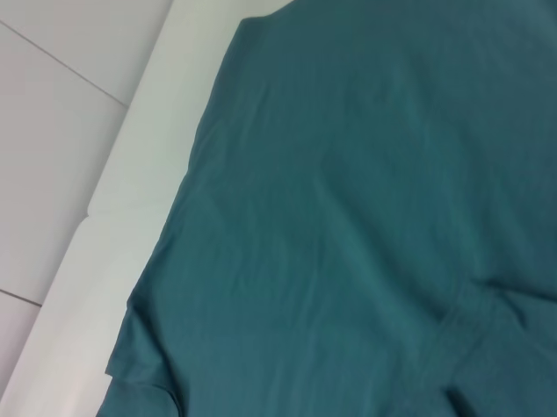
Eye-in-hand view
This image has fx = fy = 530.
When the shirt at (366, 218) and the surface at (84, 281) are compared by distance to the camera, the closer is the shirt at (366, 218).
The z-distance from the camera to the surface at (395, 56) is 50cm.
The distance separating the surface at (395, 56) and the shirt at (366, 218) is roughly 17cm.
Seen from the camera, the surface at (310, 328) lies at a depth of 42cm.
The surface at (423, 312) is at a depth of 35cm.
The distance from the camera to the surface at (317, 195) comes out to 49cm.
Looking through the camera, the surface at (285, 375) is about 42cm away.
